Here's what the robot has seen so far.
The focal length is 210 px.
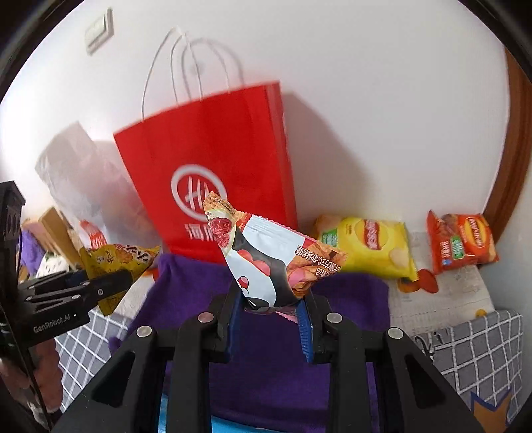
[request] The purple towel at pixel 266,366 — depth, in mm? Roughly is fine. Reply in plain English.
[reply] 207 millimetres.
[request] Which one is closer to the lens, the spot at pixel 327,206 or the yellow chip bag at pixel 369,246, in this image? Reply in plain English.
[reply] That would be the yellow chip bag at pixel 369,246.
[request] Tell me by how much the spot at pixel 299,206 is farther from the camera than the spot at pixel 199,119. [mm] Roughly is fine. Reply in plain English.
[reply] It's 182 millimetres farther away.
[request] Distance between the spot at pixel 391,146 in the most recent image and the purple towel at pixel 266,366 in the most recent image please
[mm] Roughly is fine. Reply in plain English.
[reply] 358 millimetres or so.
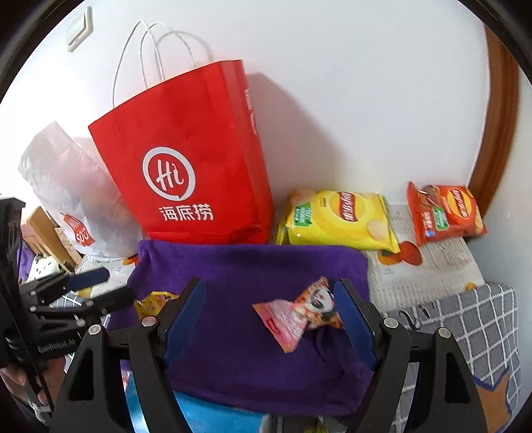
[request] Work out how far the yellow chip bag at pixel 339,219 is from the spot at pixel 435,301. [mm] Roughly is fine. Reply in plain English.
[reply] My estimate is 190 millimetres.
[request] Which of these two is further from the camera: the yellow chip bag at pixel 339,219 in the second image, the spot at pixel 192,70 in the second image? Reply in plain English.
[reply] The yellow chip bag at pixel 339,219 in the second image is the farther one.
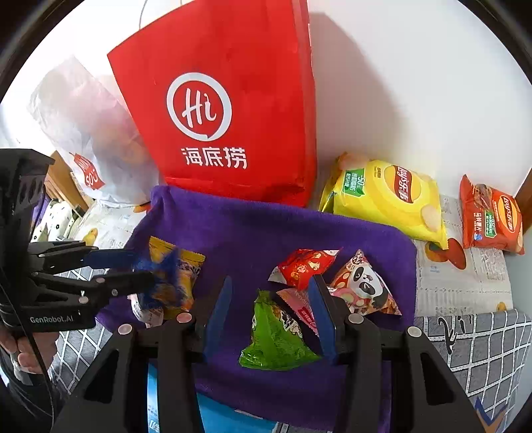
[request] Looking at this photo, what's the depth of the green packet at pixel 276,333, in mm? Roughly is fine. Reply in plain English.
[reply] Its depth is about 134 millimetres.
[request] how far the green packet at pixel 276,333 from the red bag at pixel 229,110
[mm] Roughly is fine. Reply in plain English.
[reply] Around 198 millimetres.
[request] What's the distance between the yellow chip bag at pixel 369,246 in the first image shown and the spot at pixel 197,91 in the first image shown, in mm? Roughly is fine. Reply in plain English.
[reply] approx 359 millimetres
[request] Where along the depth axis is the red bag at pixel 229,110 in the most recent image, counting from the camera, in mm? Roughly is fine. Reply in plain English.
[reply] The camera is 173 millimetres from the red bag at pixel 229,110 in the most recent image.
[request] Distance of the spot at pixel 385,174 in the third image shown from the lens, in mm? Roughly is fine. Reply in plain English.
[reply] It's roughly 238 millimetres from the lens.
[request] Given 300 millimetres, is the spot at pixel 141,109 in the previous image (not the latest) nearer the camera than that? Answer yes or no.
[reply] yes
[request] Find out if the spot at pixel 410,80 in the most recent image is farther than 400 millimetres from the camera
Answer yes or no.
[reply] no
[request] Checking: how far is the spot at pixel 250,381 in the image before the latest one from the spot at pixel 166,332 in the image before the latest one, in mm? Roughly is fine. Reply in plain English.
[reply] It comes to 173 millimetres.
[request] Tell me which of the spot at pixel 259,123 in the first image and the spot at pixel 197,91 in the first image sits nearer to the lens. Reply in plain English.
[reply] The spot at pixel 259,123 in the first image, I think.
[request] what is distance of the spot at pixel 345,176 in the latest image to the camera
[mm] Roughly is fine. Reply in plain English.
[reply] 240 millimetres from the camera.
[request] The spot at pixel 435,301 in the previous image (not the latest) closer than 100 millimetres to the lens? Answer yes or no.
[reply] no
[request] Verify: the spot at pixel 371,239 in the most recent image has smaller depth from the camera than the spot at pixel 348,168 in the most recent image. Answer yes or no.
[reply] yes
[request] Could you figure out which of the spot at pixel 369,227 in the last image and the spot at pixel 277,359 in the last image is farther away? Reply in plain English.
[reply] The spot at pixel 369,227 in the last image is deeper.
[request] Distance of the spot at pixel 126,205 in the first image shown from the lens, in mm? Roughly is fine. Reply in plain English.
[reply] I'd say 304 millimetres.
